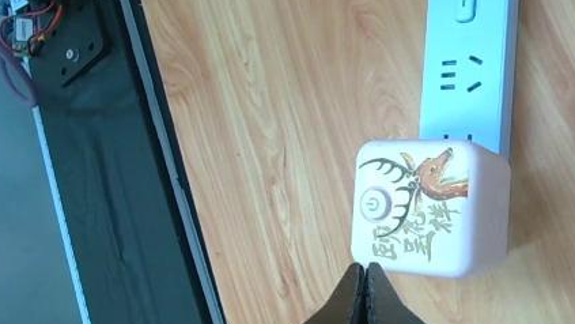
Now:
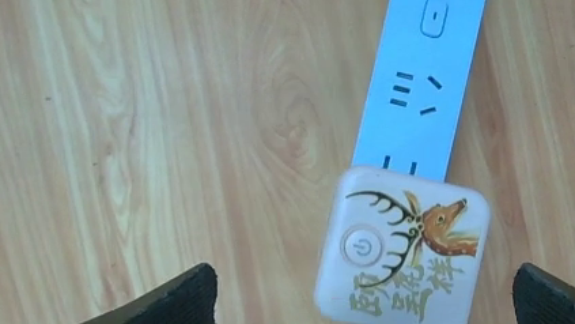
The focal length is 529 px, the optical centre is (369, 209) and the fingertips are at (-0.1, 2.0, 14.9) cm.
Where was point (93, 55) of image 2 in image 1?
[258, 118]
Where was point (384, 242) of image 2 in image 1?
[391, 198]
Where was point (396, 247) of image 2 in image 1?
[400, 200]
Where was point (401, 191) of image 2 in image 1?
[398, 153]
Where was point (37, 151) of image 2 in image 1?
[236, 191]
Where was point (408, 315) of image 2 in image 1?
[418, 255]
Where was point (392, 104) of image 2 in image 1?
[442, 89]
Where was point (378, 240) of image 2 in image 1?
[384, 196]
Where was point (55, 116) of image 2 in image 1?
[242, 165]
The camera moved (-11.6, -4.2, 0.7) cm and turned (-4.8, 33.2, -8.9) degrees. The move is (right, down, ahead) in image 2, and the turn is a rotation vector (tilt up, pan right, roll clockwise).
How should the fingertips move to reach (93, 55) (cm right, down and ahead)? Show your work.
In image 1: (258, 118)
Lens distortion: small
With the camera's turn undone = (258, 118) rotated by (4.8, -33.2, 8.9) degrees = (-138, -27)
Shift in x = -138 - 93 = -231 px
Pixels from centre = -138 - 369 = -507 px
Depth = (focal length · move right - pixels from centre · move ahead) / shift = (529 · (-11.6) - (-507) · 0.7) / (-231) = (-6136.4 - (-354.9)) / (-231) = -5781.5 / (-231) = 25.0 cm
Right of the camera ≈ -13.2 cm
Down from the camera ≈ -7.4 cm
Offset = (right, down, depth) - fingertips = (-13.2, -7.4, 25.0) - (-0.1, 2.0, 14.9) = (-13.1, -9.4, 10.1) cm
Is that point where the fingertips would close? no
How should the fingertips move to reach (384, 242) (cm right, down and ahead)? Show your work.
In image 1: (391, 198)
Lens distortion: small
With the camera's turn undone = (391, 198) rotated by (4.8, -33.2, 8.9) degrees = (60, 124)
Shift in x = 60 - 384 = -324 px
Pixels from centre = 60 - 369 = -309 px
Depth = (focal length · move right - pixels from centre · move ahead) / shift = (529 · (-11.6) - (-309) · 0.7) / (-324) = (-6136.4 - (-216.3)) / (-324) = -5920.1 / (-324) = 18.3 cm
Right of the camera = (x - centre x) · depth / focal length = (384 - 369) · 18.3 / 529 = 0.5 cm
Down from the camera = (y - centre y) · depth / focal length = (242 - 209) · 18.3 / 529 = 1.1 cm
Offset = (right, down, depth) - fingertips = (0.5, 1.1, 18.3) - (-0.1, 2.0, 14.9) = (0.6, -0.9, 3.4) cm
Is that point where the fingertips would close? no
